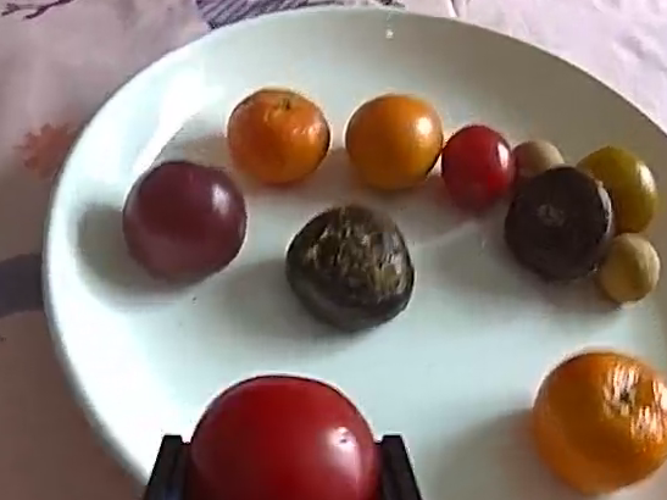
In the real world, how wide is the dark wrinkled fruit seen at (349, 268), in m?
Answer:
About 0.039 m, judging by the image.
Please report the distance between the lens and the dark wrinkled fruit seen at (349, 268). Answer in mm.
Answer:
Its depth is about 235 mm.
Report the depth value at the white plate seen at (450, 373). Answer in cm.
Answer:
About 24.1 cm.
